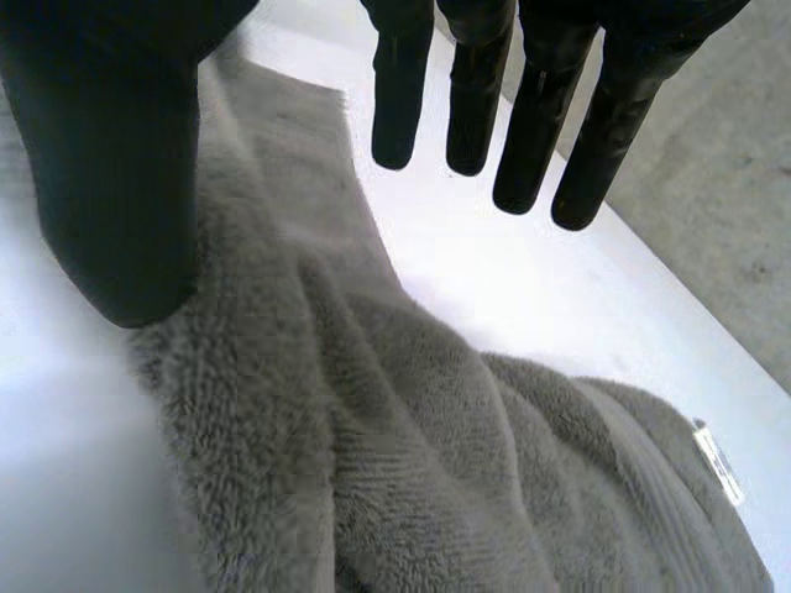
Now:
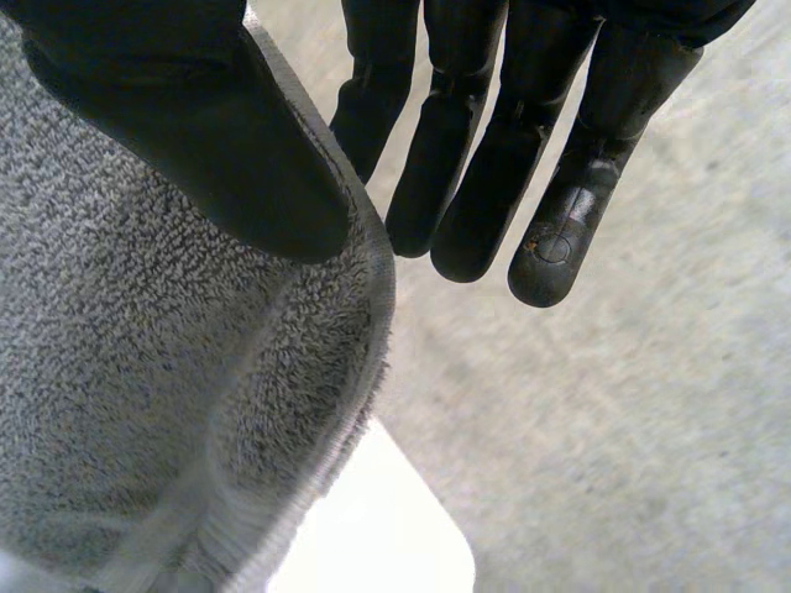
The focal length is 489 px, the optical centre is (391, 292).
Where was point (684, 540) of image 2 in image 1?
out of view
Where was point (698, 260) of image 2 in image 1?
out of view
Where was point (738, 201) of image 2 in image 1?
out of view
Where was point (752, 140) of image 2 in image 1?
out of view
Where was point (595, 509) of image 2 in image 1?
out of view
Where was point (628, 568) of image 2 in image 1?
out of view
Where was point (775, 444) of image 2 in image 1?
out of view
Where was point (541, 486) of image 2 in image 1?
out of view
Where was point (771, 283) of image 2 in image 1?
out of view
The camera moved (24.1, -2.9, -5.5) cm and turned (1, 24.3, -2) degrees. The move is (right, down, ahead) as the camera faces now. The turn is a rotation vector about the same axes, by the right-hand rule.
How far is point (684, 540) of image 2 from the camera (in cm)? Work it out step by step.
Match in image 1: out of view, so can't triangulate
Estimated depth ≈ 67.2 cm
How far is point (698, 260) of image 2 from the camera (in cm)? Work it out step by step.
Match in image 1: out of view, so can't triangulate
Estimated depth ≈ 62.8 cm
